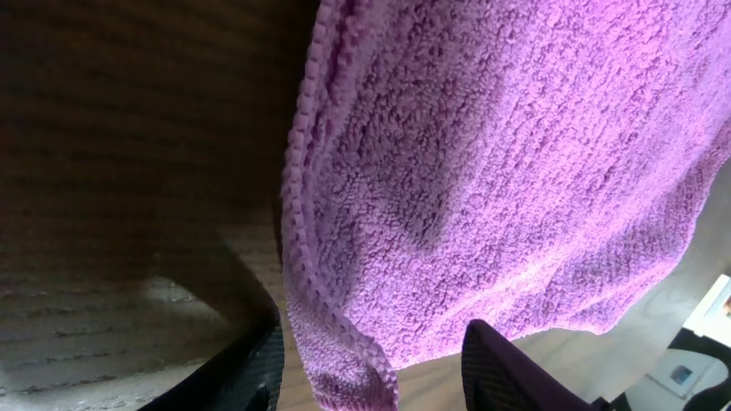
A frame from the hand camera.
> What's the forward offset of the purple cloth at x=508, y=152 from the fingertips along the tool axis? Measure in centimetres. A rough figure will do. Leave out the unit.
4
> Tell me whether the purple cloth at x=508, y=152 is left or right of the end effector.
right
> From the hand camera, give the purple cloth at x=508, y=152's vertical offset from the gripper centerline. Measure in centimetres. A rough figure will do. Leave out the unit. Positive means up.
4
